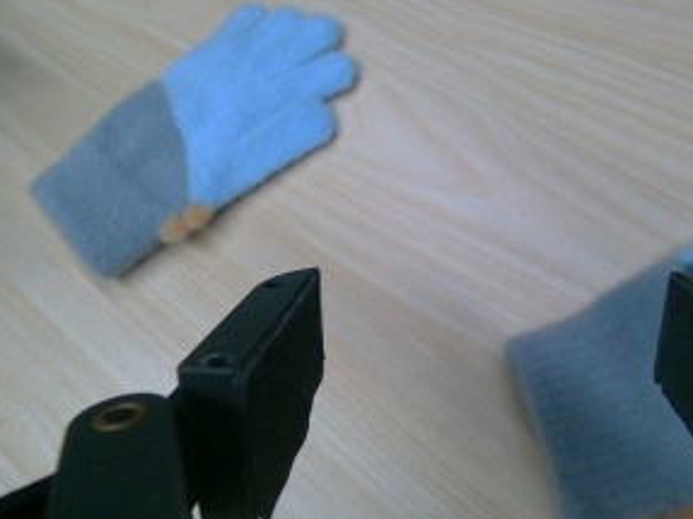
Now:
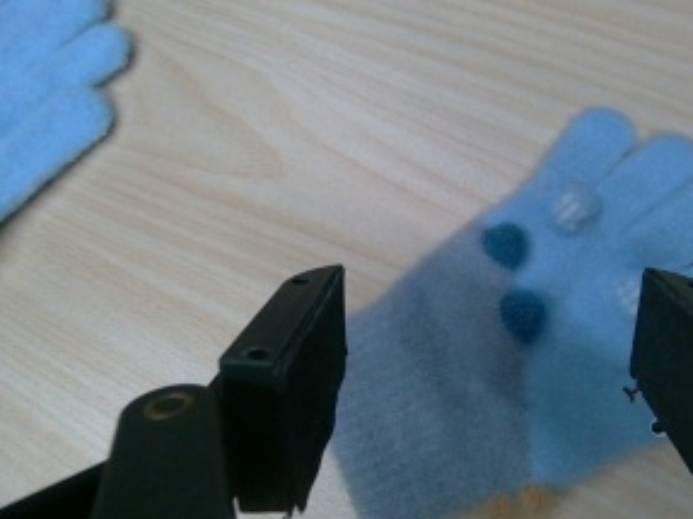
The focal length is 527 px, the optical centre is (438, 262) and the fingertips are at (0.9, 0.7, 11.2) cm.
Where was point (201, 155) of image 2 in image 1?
[411, 169]
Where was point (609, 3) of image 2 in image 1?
out of view
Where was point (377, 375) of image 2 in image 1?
[588, 377]
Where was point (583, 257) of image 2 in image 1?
out of view
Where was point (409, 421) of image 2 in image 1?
[616, 422]
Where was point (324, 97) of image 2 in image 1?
[527, 135]
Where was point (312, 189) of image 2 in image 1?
[513, 211]
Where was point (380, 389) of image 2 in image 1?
[590, 390]
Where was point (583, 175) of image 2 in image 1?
out of view
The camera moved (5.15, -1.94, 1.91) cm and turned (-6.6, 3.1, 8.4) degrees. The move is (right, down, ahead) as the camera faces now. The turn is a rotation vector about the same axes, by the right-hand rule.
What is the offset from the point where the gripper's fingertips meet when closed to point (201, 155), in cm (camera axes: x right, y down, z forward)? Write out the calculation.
Match in image 1: (411, 169)
Lens distortion: small
Without the rotation = (411, 169) rotated by (6.6, -3.1, -8.4) degrees = (363, 112)
Parallax in x = 363 - 201 = 162 px
Pixels from centre = 363 - 438 = -75 px
Depth = (focal length * move right - pixels from centre * move ahead) / parallax = (527 * 5.15 - (-75) * 1.91) / 162 = (2714.05 - (-143.25)) / 162 = 2857.3 / 162 = 17.6 cm
Right of the camera = (x - centre x) * depth / focal length = (201 - 438) * 17.6 / 527 = -7.9 cm
Down from the camera = (y - centre y) * depth / focal length = (155 - 262) * 17.6 / 527 = -3.6 cm
Offset = (right, down, depth) - fingertips = (-7.9, -3.6, 17.6) - (0.9, 0.7, 11.2) = (-8.8, -4.3, 6.4) cm
Between the fingers? no
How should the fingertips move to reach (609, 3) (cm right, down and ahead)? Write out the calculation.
Match in image 1: out of view, so can't triangulate
Depth by eye ~ 16.4 cm
Right of the camera ~ 5.4 cm
Down from the camera ~ -8.2 cm
Offset = (right, down, depth) - fingertips = (5.4, -8.2, 16.4) - (0.9, 0.7, 11.2) = (4.5, -8.9, 5.2) cm
Between the fingers? no
